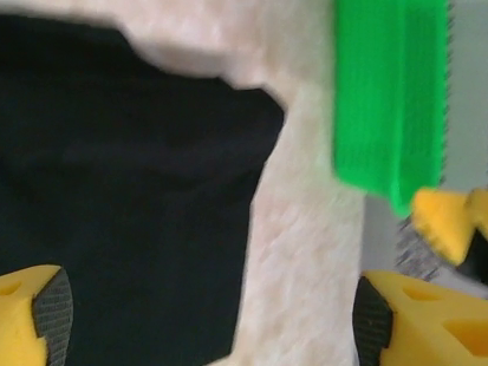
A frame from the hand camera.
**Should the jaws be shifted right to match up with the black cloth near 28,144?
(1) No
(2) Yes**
(1)

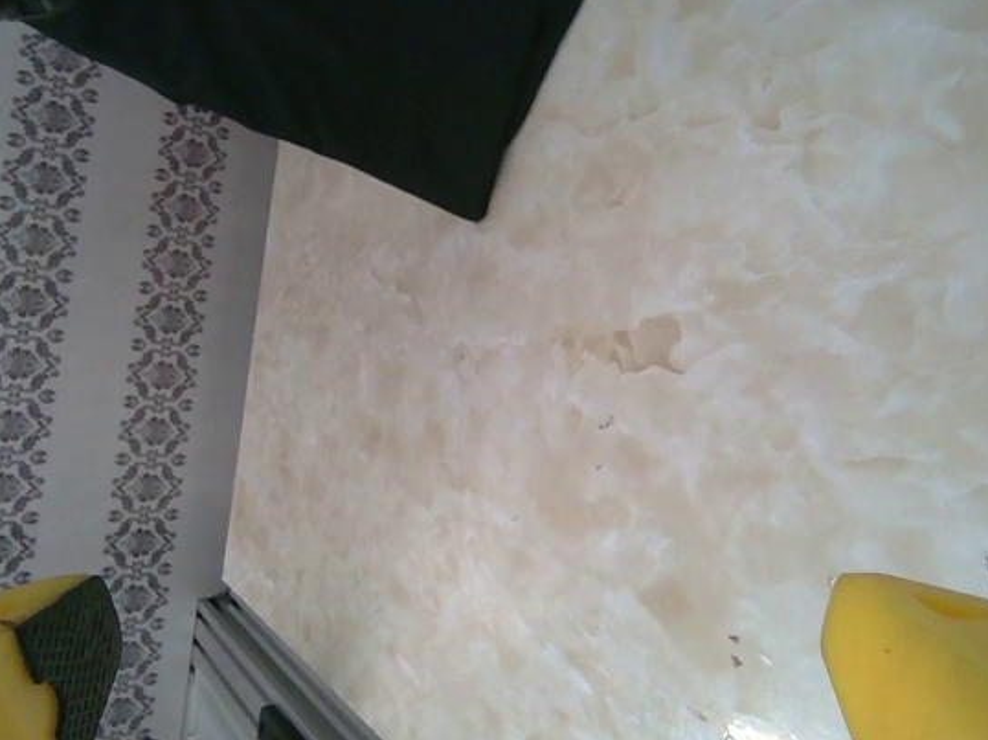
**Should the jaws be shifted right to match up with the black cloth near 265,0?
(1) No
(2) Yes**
(1)

